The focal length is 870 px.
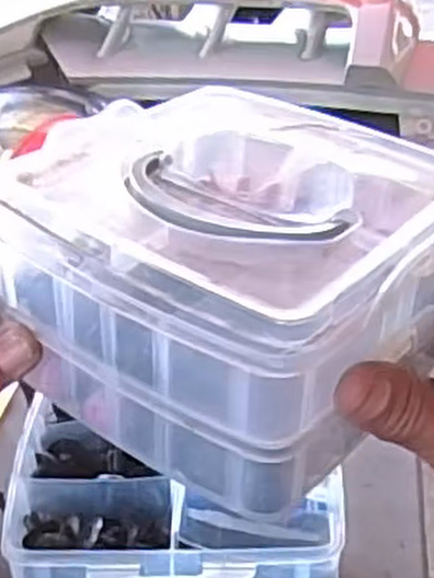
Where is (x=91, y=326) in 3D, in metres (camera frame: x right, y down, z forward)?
(-0.046, 0.014, 0.315)

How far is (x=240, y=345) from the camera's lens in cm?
27.0

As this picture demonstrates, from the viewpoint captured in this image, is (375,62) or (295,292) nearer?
(295,292)

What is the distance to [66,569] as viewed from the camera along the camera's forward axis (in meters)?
0.36

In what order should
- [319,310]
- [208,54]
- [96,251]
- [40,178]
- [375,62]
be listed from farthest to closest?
[208,54] > [375,62] > [40,178] > [96,251] > [319,310]

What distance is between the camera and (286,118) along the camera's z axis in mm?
395

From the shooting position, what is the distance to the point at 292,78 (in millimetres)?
1049

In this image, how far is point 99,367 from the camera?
1.051 feet

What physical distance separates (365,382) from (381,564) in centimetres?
28.5

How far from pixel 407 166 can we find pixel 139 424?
5.88 inches

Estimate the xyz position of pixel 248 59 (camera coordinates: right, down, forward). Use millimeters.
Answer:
(39, -283, 1095)

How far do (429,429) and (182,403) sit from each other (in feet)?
0.28

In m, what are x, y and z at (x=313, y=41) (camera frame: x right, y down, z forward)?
(0.120, -0.306, 1.093)

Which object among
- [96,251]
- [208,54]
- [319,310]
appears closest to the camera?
[319,310]

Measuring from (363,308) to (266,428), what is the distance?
2.00 inches

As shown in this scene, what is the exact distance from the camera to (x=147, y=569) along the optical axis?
1.161ft

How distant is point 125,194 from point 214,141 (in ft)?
0.37

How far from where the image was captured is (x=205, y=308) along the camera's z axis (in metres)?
0.28

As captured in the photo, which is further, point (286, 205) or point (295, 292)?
point (286, 205)

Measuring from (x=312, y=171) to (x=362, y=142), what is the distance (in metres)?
0.04

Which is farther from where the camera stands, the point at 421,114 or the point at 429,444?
the point at 421,114

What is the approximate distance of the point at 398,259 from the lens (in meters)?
0.29

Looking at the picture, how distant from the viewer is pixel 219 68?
108.2 cm
